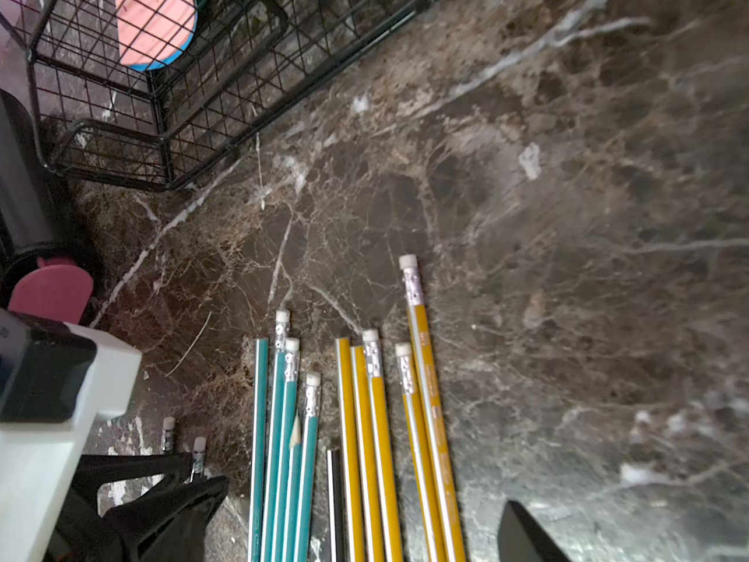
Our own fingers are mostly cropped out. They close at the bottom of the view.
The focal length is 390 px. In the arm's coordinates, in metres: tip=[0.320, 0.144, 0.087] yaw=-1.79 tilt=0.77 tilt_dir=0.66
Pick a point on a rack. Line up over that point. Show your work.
Rack: at (196, 80)
Where the gripper would land: (456, 447)
Error right in the image ≈ -0.155 m
Error up in the image ≈ 0.180 m
Image right, in the arm's axes = (cos(yaw), sin(yaw)) = (cos(-1.79), sin(-1.79)) = (-0.217, -0.976)
Image up, in the arm's axes = (-sin(yaw), cos(yaw)) = (0.976, -0.217)
Move = error right · image right + error up · image up = -0.155 · (-0.217, -0.976) + 0.180 · (0.976, -0.217) = (0.209, 0.112) m
Target = tip + move = (0.320, 0.144) + (0.209, 0.112) = (0.529, 0.256) m
Distance to move = √(0.209² + 0.112²) = 0.237 m
Lined up to begin with (within 0.02 m)? 0.237 ≥ 0.02, so no
